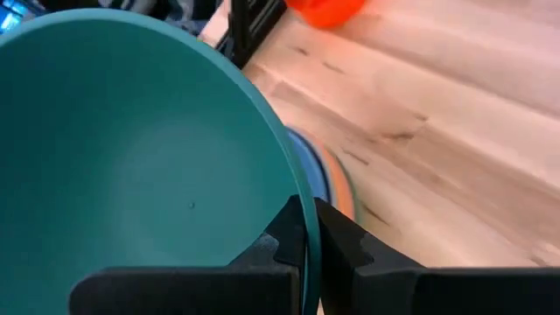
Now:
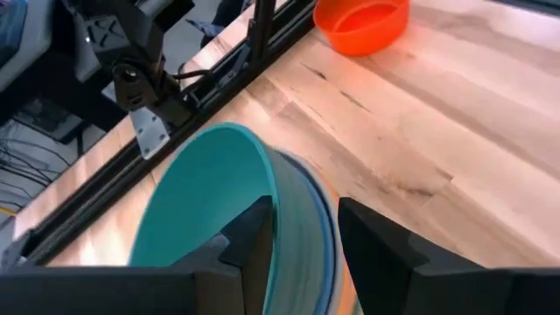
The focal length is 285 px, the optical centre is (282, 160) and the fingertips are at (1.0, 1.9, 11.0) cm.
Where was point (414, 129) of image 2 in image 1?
[390, 83]
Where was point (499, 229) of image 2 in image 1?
[474, 155]
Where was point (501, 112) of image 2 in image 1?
[461, 53]
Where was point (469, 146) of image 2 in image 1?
[438, 89]
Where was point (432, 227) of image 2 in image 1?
[417, 164]
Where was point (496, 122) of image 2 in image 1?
[456, 62]
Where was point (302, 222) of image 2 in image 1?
[301, 167]
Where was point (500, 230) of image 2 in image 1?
[476, 156]
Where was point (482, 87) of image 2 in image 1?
[442, 34]
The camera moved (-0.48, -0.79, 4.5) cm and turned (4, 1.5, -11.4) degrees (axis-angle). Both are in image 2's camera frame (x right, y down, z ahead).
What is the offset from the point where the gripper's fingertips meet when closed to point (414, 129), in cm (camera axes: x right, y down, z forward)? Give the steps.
Match in image 1: (390, 83)
Lens distortion: small
Without the rotation = (390, 83) rotated by (-4, -1.5, 11.4) degrees = (391, 126)
Shift in x = 391 − 414 = -23 px
Pixels from centre = 391 − 282 = 109 px
Depth = (focal length × move right − pixels from centre × move ahead) ÷ shift = (285 × (-0.48) − 109 × 4.5) ÷ (-23) = (-136.8 − 490.5) ÷ (-23) = -627.3 ÷ (-23) = 27.3 cm
Right of the camera ≈ 12.8 cm
Down from the camera ≈ -3.0 cm
From the fingertips = (right, down, depth) − fingertips = (12.8, -3.0, 27.3) − (1.0, 1.9, 11.0) = (11.8, -4.9, 16.3) cm
Between the fingers? no
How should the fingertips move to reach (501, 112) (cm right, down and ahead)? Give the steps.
Match in image 1: (461, 53)
Lens distortion: small
Without the rotation = (461, 53) rotated by (-4, -1.5, 11.4) degrees = (463, 112)
Shift in x = 463 − 501 = -38 px
Pixels from centre = 463 − 282 = 181 px
Depth = (focal length × move right − pixels from centre × move ahead) ÷ shift = (285 × (-0.48) − 181 × 4.5) ÷ (-38) = (-136.8 − 814.5) ÷ (-38) = -951.3 ÷ (-38) = 25.0 cm
Right of the camera ≈ 19.6 cm
Down from the camera ≈ -4.3 cm
From the fingertips = (right, down, depth) − fingertips = (19.6, -4.3, 25.0) − (1.0, 1.9, 11.0) = (18.6, -6.2, 14.0) cm
Between the fingers? no
